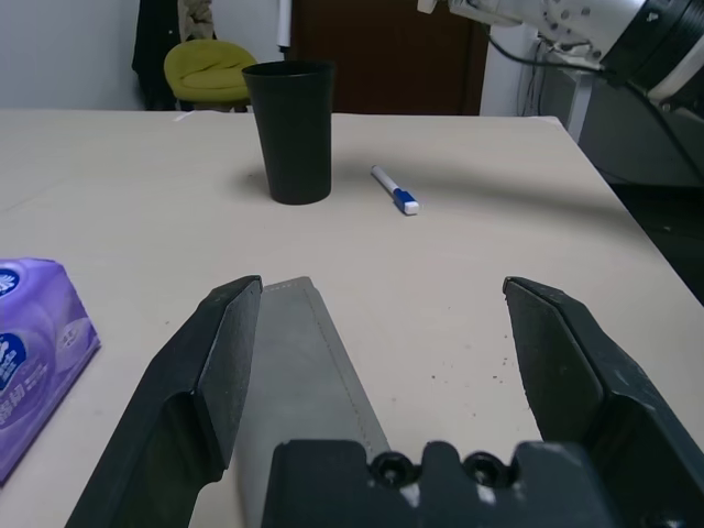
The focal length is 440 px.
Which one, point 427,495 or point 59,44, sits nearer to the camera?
point 427,495

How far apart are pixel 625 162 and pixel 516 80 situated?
25.86 inches

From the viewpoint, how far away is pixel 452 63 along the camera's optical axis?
5.073 feet

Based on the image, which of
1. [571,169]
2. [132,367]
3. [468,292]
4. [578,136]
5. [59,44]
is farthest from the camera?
[59,44]

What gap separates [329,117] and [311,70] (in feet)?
0.18

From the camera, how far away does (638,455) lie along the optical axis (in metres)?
0.07

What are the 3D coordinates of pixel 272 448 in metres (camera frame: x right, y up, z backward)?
(-0.031, -0.071, -0.164)

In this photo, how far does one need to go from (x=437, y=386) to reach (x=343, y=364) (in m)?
0.05

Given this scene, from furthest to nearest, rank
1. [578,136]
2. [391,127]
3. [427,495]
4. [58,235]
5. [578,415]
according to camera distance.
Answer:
[578,136] > [391,127] > [58,235] > [578,415] > [427,495]

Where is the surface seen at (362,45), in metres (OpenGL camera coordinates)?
(0.035, 0.758, -1.506)

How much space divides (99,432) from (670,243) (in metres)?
2.07

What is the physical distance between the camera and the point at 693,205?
198.9cm

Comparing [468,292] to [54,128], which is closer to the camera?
[468,292]

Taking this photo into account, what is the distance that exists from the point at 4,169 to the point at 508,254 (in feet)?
1.95

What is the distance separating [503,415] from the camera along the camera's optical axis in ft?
0.68

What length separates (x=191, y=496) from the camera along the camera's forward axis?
8.2cm

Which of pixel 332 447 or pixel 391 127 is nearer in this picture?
pixel 332 447

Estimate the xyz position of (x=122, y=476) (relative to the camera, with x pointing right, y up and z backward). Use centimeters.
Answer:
(-3.4, -3.2, -6.3)

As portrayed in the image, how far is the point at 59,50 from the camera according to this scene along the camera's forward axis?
1652mm

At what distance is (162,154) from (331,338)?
0.45m

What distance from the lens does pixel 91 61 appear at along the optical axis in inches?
70.87

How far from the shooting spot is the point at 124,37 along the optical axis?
6.455ft

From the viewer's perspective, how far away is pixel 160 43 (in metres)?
1.88
